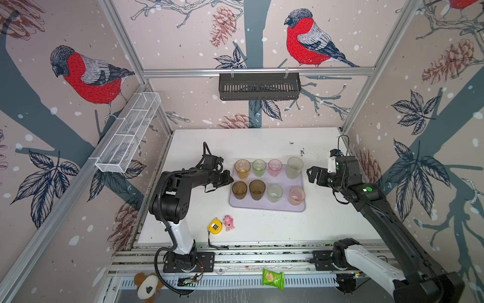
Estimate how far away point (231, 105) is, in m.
1.134
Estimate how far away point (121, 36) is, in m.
0.792
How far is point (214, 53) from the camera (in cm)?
90.2
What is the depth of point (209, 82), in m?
1.015
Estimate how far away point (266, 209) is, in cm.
89.3
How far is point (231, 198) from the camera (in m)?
0.916
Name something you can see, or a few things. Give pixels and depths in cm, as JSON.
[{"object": "pale green frosted glass", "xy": [294, 164], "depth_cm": 93.1}, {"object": "aluminium rail frame", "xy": [268, 267], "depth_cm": 73.5}, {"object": "green snack packet", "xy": [268, 277], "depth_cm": 69.6}, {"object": "plush toy dog", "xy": [149, 287], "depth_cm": 66.6}, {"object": "yellow tape measure", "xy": [216, 226], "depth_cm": 81.2}, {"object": "pink toy figure", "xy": [229, 222], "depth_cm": 83.0}]
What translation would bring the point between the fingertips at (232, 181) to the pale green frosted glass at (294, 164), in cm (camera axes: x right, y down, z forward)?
31.5, -9.3, -5.2
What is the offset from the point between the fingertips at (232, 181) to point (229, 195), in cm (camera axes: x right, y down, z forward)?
-1.4, 6.0, -5.8
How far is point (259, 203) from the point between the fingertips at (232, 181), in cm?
18.5
